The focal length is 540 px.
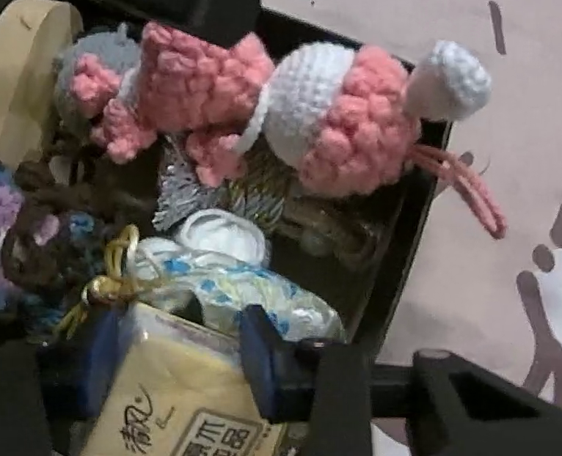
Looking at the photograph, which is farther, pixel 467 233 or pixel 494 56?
pixel 494 56

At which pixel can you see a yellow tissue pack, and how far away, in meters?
(172, 382), 0.147 meters

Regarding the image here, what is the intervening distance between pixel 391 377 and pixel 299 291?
0.308 feet

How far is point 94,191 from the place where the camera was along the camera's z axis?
0.681 feet

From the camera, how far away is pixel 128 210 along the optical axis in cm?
21.0

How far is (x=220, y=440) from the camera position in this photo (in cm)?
15.5

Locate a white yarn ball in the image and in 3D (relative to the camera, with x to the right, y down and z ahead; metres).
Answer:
(223,228), at (-0.021, 0.000, 0.205)

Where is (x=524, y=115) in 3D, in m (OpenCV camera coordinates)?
(0.133, -0.057, 0.273)

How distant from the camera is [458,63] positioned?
152mm

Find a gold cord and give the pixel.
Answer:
[113,272]

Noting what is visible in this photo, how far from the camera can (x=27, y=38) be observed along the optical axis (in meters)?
0.20

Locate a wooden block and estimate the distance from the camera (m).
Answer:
(17, 74), 0.202 m

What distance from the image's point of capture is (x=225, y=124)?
0.20m

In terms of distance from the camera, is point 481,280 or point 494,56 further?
point 494,56

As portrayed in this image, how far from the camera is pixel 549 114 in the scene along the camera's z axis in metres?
0.28

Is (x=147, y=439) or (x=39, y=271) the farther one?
(x=39, y=271)

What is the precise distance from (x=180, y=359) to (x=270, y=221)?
0.280 ft

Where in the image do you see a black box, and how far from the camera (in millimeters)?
[392,287], 188 millimeters

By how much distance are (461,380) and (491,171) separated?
0.20 meters

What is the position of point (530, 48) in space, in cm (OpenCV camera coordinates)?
(14.9, -9.9, 28.5)

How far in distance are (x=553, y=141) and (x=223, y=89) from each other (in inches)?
7.52

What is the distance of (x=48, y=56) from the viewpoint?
215 millimetres
